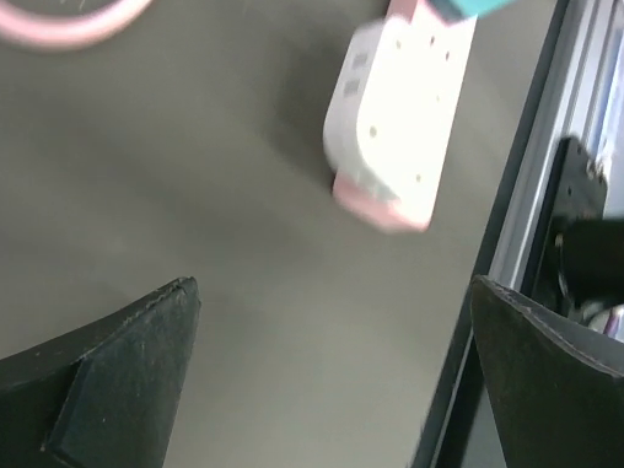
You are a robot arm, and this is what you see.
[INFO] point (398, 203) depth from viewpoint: 201 millimeters
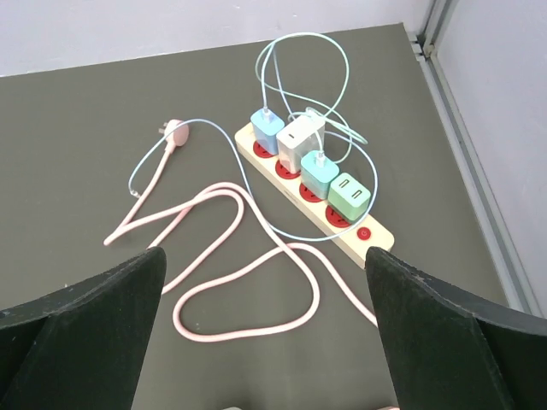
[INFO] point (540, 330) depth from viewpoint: 60 millimeters
